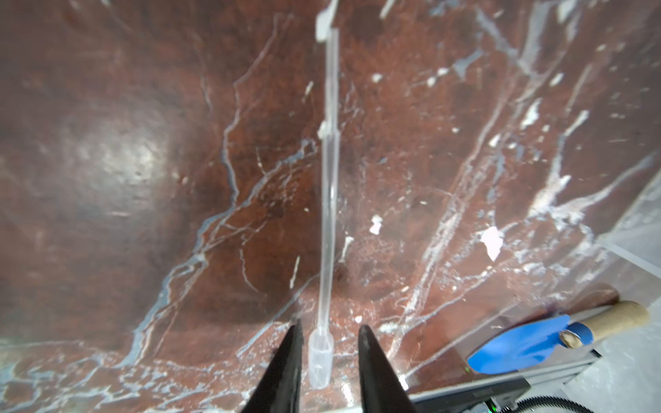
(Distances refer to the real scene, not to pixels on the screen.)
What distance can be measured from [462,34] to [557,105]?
55 millimetres

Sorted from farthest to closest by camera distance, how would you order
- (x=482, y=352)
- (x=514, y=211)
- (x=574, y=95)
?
(x=482, y=352), (x=514, y=211), (x=574, y=95)

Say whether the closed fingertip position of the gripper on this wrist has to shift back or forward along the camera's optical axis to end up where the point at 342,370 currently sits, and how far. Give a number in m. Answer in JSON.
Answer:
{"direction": "forward", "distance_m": 0.046}

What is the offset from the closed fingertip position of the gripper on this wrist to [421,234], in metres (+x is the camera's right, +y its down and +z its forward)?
(0.041, -0.039, 0.006)

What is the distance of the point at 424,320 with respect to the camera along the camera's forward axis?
0.461ft

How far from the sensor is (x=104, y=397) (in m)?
0.093

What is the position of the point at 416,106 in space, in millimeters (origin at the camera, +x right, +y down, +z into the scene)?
(26, -28, 70)

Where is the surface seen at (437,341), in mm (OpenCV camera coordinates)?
(76, 89, 162)

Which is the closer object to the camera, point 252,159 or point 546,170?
point 252,159

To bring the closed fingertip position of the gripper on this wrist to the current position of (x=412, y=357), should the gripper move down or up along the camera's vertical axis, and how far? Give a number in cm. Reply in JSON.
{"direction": "down", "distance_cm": 4.9}

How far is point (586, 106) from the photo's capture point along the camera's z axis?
0.297 feet

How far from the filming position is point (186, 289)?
0.258 ft

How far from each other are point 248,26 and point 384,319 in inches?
5.12

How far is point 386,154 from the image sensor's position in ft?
0.246

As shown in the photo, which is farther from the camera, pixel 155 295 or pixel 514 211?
pixel 514 211

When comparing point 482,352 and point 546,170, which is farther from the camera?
point 482,352

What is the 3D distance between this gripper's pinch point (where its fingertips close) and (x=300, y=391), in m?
0.070

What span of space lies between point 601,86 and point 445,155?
67 mm

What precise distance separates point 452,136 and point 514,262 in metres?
0.104

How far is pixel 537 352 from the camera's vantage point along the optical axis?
0.700ft

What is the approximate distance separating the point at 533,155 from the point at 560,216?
0.191ft

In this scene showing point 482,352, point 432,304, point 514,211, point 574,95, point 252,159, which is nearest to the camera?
point 252,159

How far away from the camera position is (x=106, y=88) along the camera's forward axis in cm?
4.8

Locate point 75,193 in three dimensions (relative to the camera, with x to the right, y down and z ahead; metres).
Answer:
(-0.061, -0.003, 0.055)

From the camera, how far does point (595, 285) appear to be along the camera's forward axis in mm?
201

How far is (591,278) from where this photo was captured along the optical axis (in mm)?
190

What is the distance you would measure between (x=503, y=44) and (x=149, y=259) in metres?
0.121
